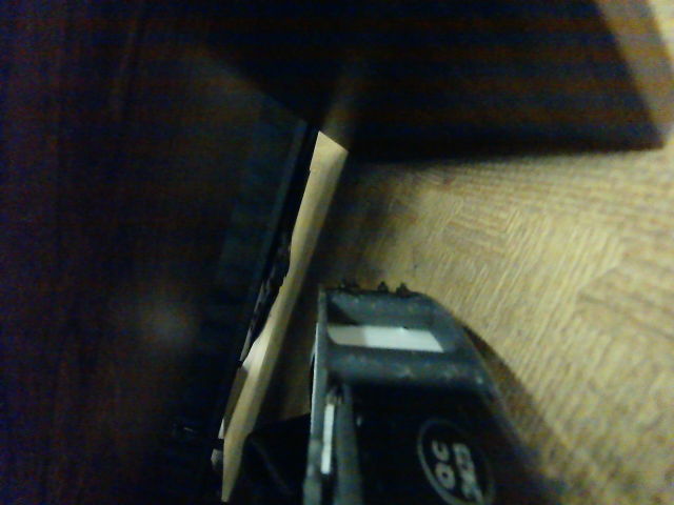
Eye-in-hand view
Input: Of the two, the point at <539, 51> and the point at <502, 381>, which one is farther back?
Output: The point at <502, 381>.
Input: Which has the larger distance to the camera, the point at <397, 167> or the point at <557, 80>?
Output: The point at <397, 167>.
Input: How far does the point at <397, 167> sit from the point at <569, 74>? In mm, please.
Output: 117 mm.
Input: Give the depth of the point at <559, 107> relative to the camera. In mm, please.
Output: 72 mm.
Input: If you stretched a string from the point at <539, 51> straight to the point at <609, 46>, how long would it be? In mm, please.
Output: 12 mm.
Input: How far does the point at <609, 46> lie from the point of view of this shot? In mm, please.
Output: 52 mm.
Input: Find the distance between the point at <502, 381> and the point at <559, 107>. In mm, please.
Output: 73 mm.
